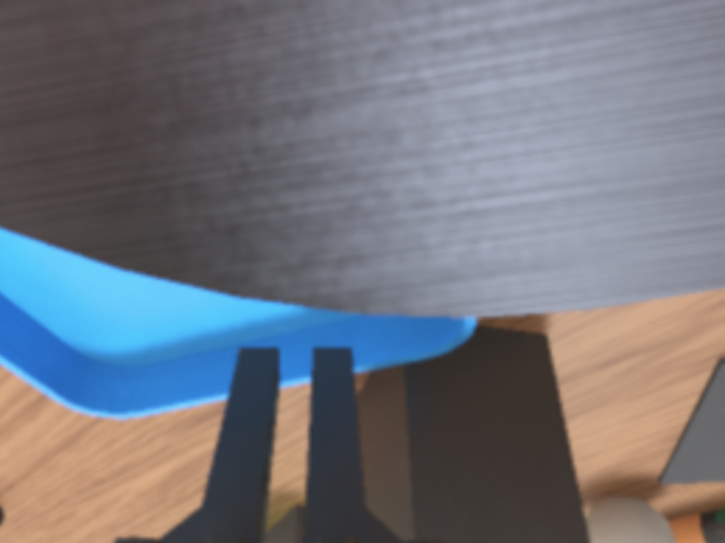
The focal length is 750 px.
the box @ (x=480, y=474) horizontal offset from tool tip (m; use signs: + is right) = 0.048
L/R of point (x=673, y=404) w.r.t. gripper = right
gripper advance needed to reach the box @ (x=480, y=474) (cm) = 1.0
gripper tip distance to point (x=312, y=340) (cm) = 6.2
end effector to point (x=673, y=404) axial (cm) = 7.3
